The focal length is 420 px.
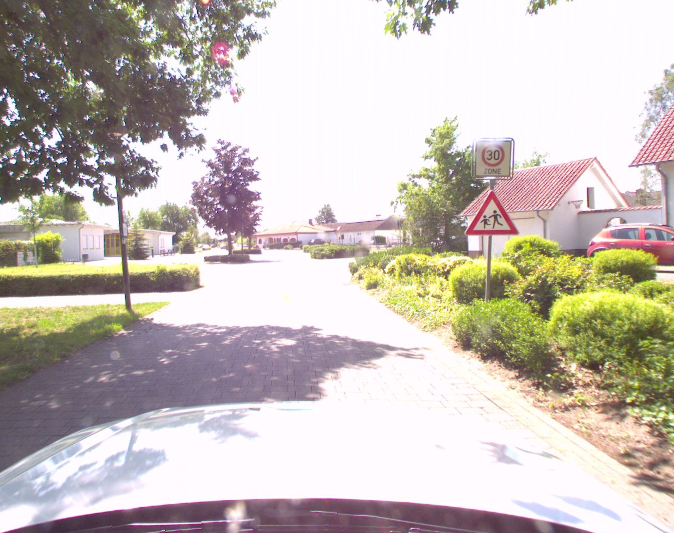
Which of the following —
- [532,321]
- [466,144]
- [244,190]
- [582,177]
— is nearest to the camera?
[532,321]

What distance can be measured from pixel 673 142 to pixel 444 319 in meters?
18.8

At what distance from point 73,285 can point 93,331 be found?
6386 millimetres

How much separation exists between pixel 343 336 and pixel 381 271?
8.38 metres

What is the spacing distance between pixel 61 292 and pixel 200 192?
23068 millimetres

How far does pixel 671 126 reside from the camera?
21.5m

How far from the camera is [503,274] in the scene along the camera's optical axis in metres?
8.58

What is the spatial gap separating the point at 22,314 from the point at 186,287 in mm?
5542

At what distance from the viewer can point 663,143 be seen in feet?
67.8

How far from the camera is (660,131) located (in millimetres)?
21610

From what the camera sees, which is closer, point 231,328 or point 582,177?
point 231,328

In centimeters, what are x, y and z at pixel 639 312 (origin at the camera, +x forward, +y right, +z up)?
(505, 314, -46)

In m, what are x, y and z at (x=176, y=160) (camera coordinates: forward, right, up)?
(7.37, -3.00, 1.92)

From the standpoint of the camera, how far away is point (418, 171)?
30.4 meters

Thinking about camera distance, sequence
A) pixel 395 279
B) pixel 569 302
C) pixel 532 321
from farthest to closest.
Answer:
pixel 395 279 > pixel 532 321 > pixel 569 302

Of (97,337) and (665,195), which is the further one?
(665,195)

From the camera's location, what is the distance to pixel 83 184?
760 centimetres

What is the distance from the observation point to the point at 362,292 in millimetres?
12229

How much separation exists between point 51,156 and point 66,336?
3.20 meters

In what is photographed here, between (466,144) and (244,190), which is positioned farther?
(244,190)

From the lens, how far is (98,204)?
295 inches

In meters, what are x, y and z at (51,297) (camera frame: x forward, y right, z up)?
(11.44, -8.44, -0.92)

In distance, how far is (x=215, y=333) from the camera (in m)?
7.08
